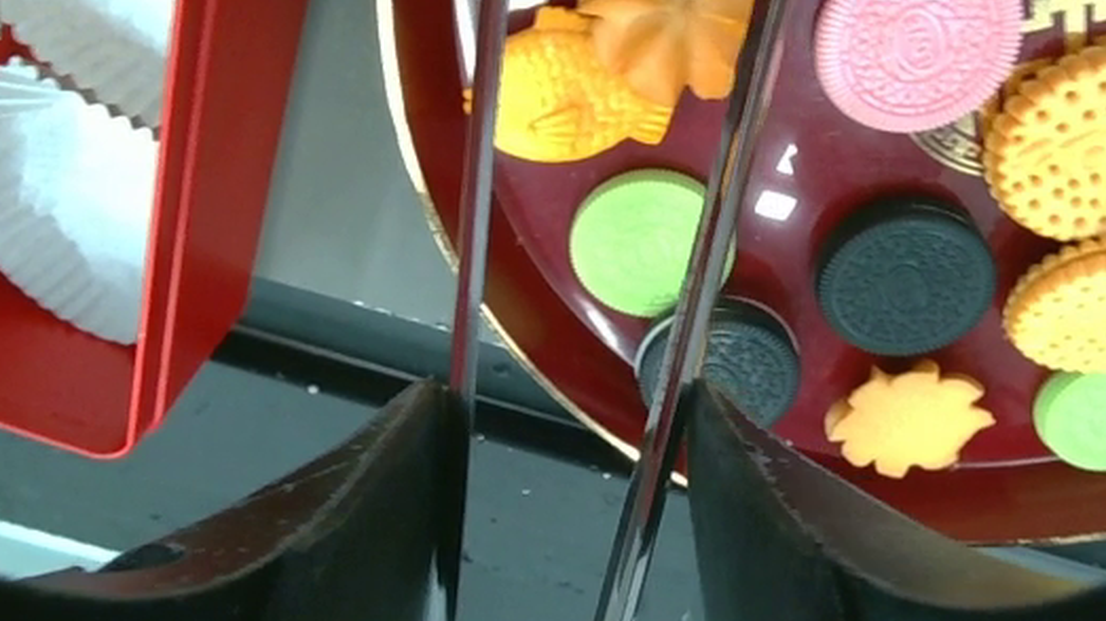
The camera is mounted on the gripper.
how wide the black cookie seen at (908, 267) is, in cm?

Somewhere near 4 centimetres.

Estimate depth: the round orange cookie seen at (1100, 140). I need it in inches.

The camera is 8 inches from the round orange cookie seen at (1100, 140).

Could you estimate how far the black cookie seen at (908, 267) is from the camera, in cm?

About 21 centimetres from the camera.

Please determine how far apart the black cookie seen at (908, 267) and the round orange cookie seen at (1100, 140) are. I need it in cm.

Estimated: 5 centimetres.

